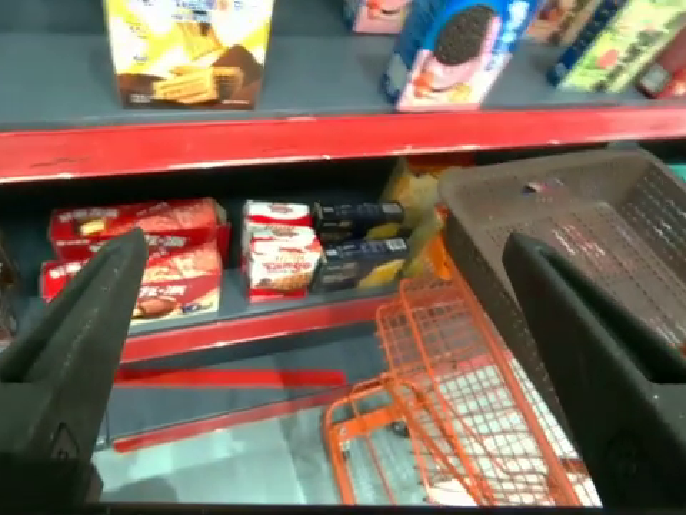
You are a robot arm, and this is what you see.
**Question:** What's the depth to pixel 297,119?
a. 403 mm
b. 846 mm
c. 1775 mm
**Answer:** a

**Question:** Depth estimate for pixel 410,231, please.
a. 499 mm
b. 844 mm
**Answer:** b

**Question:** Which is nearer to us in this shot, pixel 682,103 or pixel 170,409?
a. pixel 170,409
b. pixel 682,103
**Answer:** b

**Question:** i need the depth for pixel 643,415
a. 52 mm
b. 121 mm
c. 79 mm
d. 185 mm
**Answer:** c

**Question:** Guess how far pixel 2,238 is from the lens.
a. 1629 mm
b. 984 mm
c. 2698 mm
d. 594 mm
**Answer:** d

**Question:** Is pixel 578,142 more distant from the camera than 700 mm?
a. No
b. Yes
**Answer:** a

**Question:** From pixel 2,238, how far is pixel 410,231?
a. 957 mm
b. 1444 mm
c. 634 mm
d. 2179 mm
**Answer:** c

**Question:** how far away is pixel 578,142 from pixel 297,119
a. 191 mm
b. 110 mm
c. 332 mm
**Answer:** c

